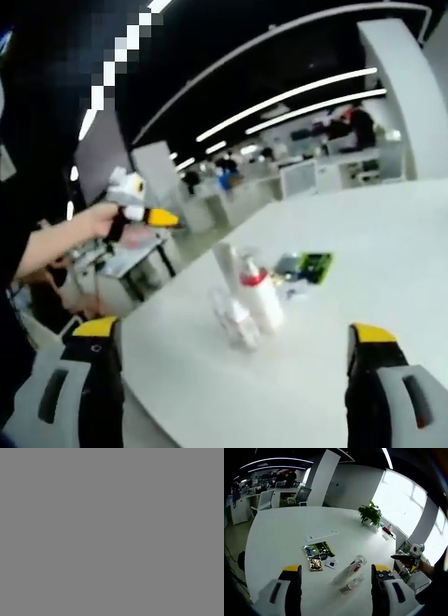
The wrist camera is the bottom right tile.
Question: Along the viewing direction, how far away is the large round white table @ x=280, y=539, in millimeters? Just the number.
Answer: 347

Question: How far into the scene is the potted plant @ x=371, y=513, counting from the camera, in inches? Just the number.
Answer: 35.6

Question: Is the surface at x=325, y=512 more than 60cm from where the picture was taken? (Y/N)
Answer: Y

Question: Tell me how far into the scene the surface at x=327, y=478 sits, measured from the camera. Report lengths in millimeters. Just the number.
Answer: 2231

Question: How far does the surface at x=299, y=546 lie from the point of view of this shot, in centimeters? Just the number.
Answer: 37.5

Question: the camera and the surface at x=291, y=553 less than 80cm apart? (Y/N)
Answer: Y

